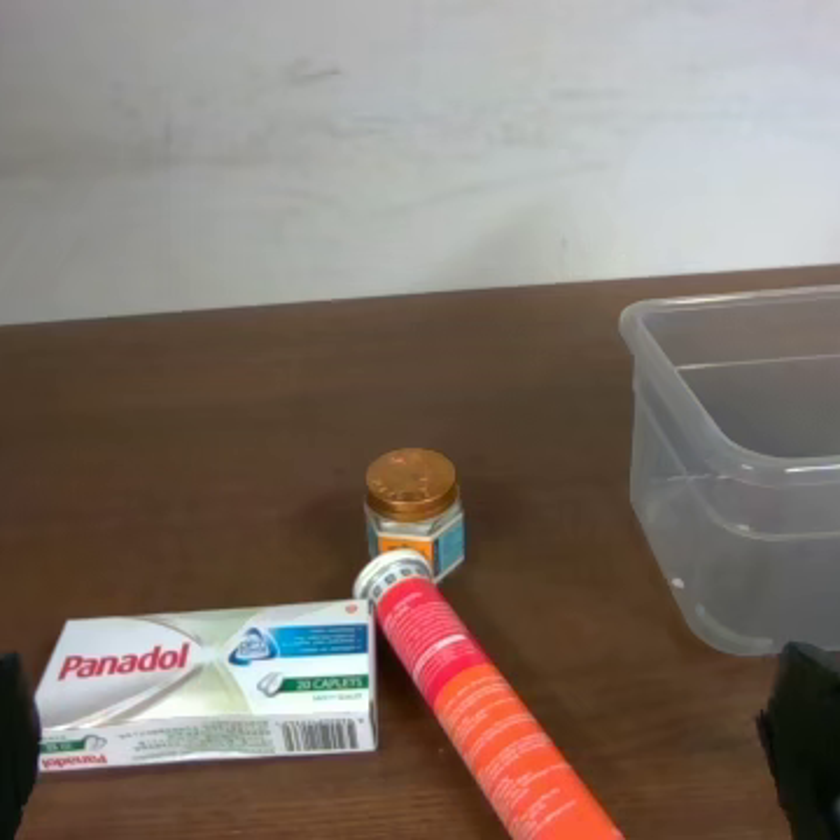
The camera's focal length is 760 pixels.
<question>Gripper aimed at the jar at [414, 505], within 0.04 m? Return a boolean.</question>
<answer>false</answer>
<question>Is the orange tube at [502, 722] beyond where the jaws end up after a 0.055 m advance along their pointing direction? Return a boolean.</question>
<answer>true</answer>
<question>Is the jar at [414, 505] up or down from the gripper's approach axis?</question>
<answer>down</answer>
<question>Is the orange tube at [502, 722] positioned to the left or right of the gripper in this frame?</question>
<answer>right</answer>
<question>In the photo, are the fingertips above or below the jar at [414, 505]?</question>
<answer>below</answer>
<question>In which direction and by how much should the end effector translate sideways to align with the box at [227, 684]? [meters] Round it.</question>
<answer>left: 0.06 m</answer>
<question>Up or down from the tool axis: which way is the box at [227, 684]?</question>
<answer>down</answer>
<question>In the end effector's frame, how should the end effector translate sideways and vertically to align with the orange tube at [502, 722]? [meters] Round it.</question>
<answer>right: 0.03 m / down: 0.12 m</answer>
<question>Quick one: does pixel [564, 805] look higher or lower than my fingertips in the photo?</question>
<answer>lower</answer>
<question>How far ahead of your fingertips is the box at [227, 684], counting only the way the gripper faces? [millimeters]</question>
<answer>127 mm</answer>
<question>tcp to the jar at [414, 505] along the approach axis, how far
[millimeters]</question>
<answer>198 mm</answer>
